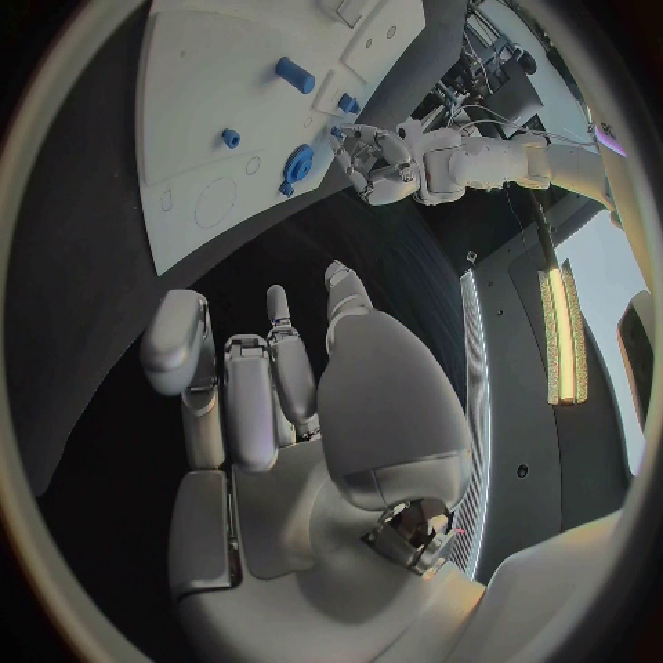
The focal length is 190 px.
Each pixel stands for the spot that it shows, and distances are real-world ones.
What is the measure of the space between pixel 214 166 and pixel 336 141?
0.680ft

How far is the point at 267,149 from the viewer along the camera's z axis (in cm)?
19.3

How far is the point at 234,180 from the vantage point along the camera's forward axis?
0.19 m

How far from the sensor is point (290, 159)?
242mm

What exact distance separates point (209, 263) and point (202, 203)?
0.383 ft

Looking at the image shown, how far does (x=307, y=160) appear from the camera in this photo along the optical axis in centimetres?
26.0

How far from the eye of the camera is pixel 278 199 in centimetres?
31.2

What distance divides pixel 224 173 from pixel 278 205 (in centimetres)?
17.9

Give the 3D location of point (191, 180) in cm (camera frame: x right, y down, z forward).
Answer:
(-13.5, -12.1, 13.4)

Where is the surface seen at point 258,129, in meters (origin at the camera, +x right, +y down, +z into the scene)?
(-0.076, -0.184, 0.155)

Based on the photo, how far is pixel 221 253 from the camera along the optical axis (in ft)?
0.94

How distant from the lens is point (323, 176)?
39.2 cm

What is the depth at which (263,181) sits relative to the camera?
9.38 inches

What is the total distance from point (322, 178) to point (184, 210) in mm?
345

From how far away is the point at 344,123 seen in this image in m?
0.25

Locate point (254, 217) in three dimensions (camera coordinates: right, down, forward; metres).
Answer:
(-0.127, -0.162, 0.295)
